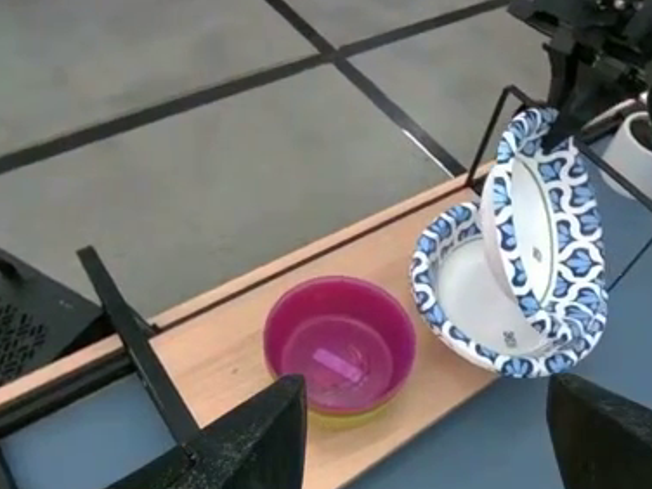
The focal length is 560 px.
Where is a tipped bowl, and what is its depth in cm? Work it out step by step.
Location: (540, 219)
Opposite edges: (522, 111), (559, 342)
Span in pixels = √((559 - 522)² + (342 - 111)²) = 234 px
Physical span ≈ 19.8 cm
Depth = focal length · physical span / span in pixels = 560 · 19.8 / 234 = 47.4 cm
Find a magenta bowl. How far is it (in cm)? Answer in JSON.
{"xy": [339, 345], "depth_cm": 46.7}
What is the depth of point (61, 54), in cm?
186.7
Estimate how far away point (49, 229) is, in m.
1.496
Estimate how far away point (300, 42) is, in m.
2.138
